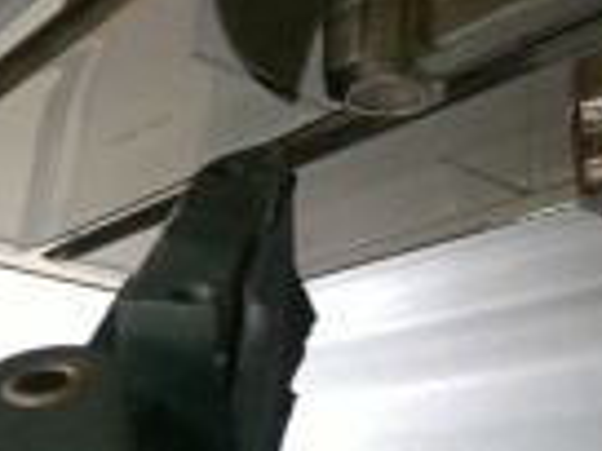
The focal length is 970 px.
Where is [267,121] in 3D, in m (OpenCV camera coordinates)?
(-0.003, -0.010, 0.091)

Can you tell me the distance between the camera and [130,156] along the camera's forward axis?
103 mm

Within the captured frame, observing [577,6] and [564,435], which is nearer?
[577,6]

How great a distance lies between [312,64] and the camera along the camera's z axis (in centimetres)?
9.2

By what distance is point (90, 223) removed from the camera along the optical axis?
131 millimetres

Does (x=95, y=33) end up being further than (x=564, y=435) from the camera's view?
No

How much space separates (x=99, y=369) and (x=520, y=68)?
4.7cm

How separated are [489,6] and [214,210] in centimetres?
3.1

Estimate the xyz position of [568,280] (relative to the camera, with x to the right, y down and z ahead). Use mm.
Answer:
(34, 7, 120)

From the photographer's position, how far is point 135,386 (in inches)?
2.87

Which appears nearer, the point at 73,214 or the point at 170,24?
the point at 170,24

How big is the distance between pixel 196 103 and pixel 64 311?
0.154 m

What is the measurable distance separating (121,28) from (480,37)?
3.5 cm

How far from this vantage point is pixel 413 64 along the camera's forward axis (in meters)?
0.072

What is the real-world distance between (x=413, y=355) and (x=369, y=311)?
0.48 inches

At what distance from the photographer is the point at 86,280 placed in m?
0.167

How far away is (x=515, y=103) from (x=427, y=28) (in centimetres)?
2.4

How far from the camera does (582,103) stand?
85 millimetres

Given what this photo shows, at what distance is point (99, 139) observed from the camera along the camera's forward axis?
107 millimetres

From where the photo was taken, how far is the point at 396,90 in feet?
0.240

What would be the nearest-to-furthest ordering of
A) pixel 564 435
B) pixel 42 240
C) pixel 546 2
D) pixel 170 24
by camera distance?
pixel 546 2
pixel 170 24
pixel 564 435
pixel 42 240

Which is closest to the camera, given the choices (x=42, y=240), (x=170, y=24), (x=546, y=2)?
(x=546, y=2)

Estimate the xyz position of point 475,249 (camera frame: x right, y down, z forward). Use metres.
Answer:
(0.025, 0.003, 0.134)
